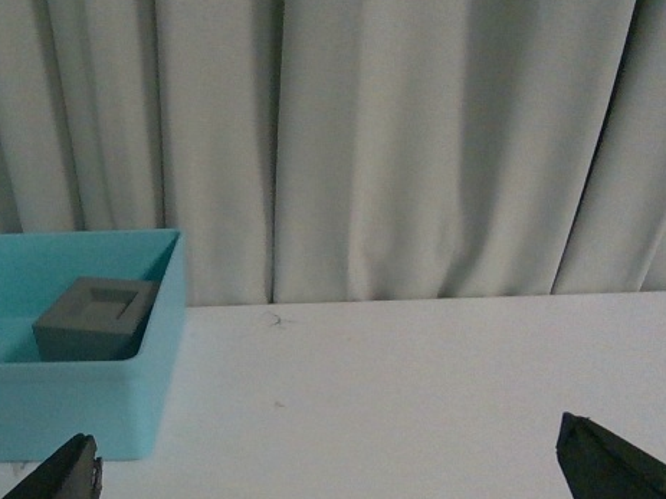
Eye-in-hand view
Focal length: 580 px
How far apart sideways are the gripper tips and the recessed cube, and in what direction?
(A) 0.14 metres to the right (B) 0.14 metres to the left
B
Estimate how much forward motion is left before the fingertips draw level with the recessed cube.
(A) 0.33 metres (B) 0.16 metres
A
